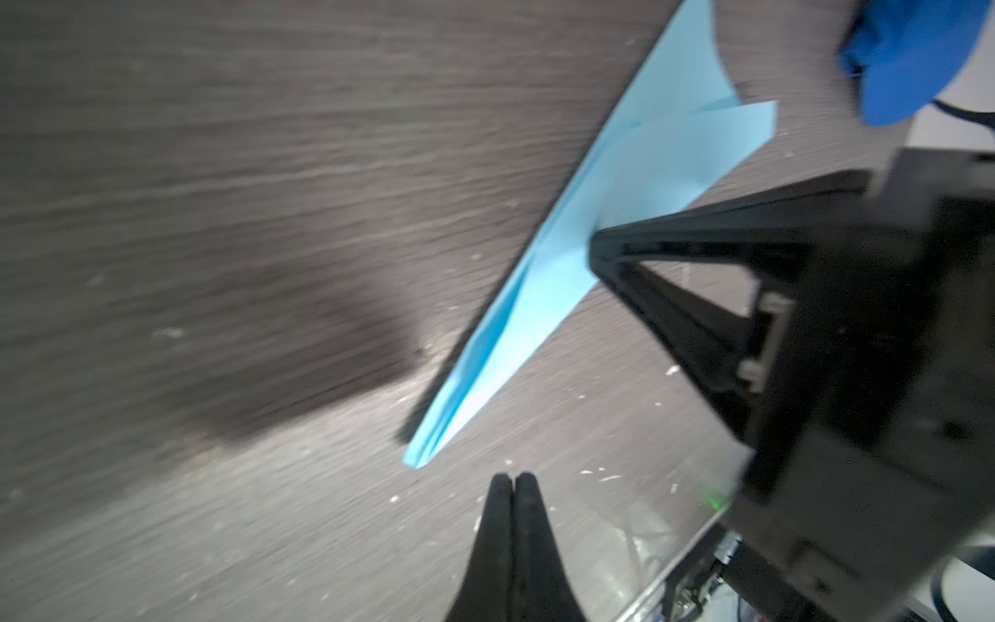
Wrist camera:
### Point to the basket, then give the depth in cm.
The camera can't see the basket from here.

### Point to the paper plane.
(538,291)

